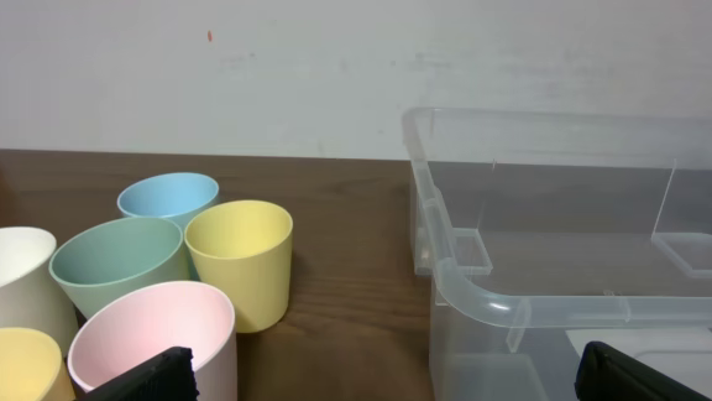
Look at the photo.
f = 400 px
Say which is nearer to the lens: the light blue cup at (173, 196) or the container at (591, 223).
light blue cup

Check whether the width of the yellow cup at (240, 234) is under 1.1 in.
Nope.

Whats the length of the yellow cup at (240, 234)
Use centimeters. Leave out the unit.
10.2

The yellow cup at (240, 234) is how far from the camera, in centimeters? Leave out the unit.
33.2

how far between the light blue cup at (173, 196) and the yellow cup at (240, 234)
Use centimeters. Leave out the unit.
8.2

